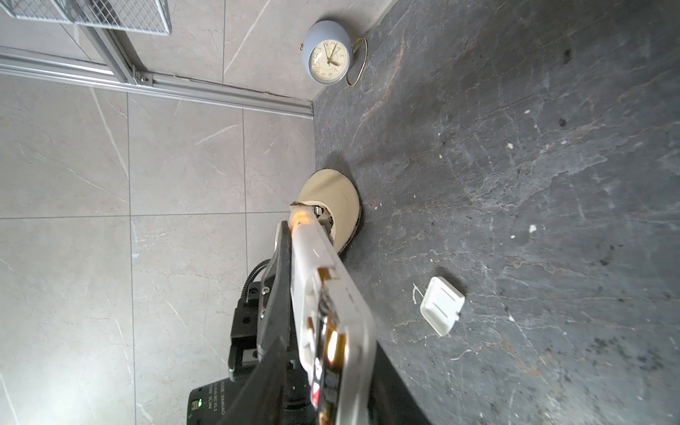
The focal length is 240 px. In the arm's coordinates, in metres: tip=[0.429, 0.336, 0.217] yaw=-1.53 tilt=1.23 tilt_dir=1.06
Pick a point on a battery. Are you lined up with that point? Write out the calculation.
Battery: pixel (329, 349)
Going straight down, the gripper lands at: (577, 292)
Offset right in the image ≈ 0.022 m (as if seen from straight overhead; perspective puts the point's pixel left of the landing spot)
Offset up in the image ≈ 0.011 m (as if seen from straight overhead; perspective puts the point's pixel below the landing spot)
Image right, in the arm's axes = (cos(yaw), sin(yaw)) = (cos(-1.53), sin(-1.53)) = (0.041, -0.999)
Image up, in the arm's axes = (-sin(yaw), cos(yaw)) = (0.999, 0.041)
Move = offset right * image right + offset up * image up = 0.022 * (0.041, -0.999) + 0.011 * (0.999, 0.041) = (0.012, -0.022) m
Target = tip + move = (0.429, 0.336) + (0.012, -0.022) = (0.441, 0.314) m
Distance to move = sqrt(0.012^2 + (-0.022)^2) = 0.025 m
Lined up (within 0.02 m)? 0.025 >= 0.02, so no
